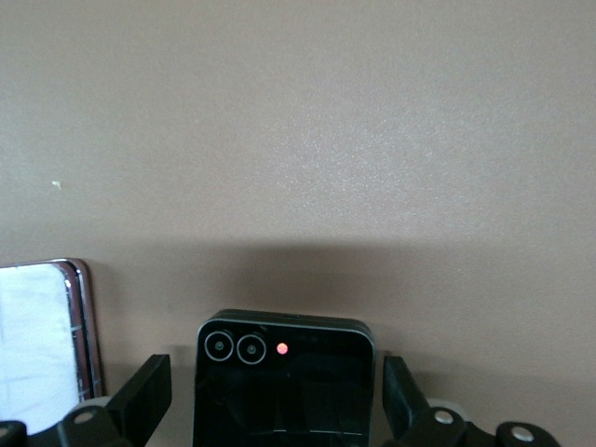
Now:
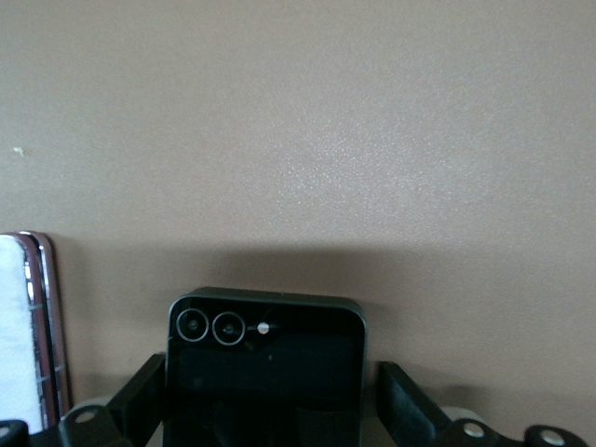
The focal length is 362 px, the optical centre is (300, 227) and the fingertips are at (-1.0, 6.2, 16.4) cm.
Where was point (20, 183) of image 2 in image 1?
[58, 214]
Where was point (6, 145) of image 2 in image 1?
[44, 179]
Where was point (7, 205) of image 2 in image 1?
[47, 234]
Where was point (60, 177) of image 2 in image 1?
[93, 207]
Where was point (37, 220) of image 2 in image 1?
[74, 247]
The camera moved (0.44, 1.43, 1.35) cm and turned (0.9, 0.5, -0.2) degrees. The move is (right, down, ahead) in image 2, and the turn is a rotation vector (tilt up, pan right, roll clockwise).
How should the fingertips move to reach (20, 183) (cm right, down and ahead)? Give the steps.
Same point in image 1: (58, 214)
Lens distortion: small
With the camera's turn undone = (58, 214) rotated by (-0.9, -0.5, 0.2) degrees = (54, 219)
Shift in y = 219 − 183 = 36 px
Pixels from centre = 219 − 227 = -8 px
Depth = (focal length × move down − pixels from centre × move ahead) / shift = (362 × 1.43 − (-8) × 1.35) / 36 = (517.66 − (-10.8)) / 36 = 528.46 / 36 = 14.7 cm
Right of the camera = (x − centre x) × depth / focal length = (20 − 300) × 14.7 / 362 = -11.4 cm
Down from the camera = (y − centre y) × depth / focal length = (183 − 227) × 14.7 / 362 = -1.8 cm
Offset = (right, down, depth) − fingertips = (-11.4, -1.8, 14.7) − (-1.0, 6.2, 16.4) = (-10.4, -8.0, -1.7) cm
If I closed now, would that point be between the fingertips? no
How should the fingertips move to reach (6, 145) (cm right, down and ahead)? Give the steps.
Same point in image 1: (44, 179)
Lens distortion: small
With the camera's turn undone = (44, 179) rotated by (-0.9, -0.5, 0.2) degrees = (40, 184)
Shift in y = 184 − 145 = 39 px
Pixels from centre = 184 − 227 = -43 px
Depth = (focal length × move down − pixels from centre × move ahead) / shift = (362 × 1.43 − (-43) × 1.35) / 39 = (517.66 − (-58.05)) / 39 = 575.71 / 39 = 14.8 cm
Right of the camera ≈ -12.2 cm
Down from the camera ≈ -3.4 cm
Offset = (right, down, depth) − fingertips = (-12.2, -3.4, 14.8) − (-1.0, 6.2, 16.4) = (-11.2, -9.6, -1.6) cm
If I closed now, would that point be between the fingertips? no
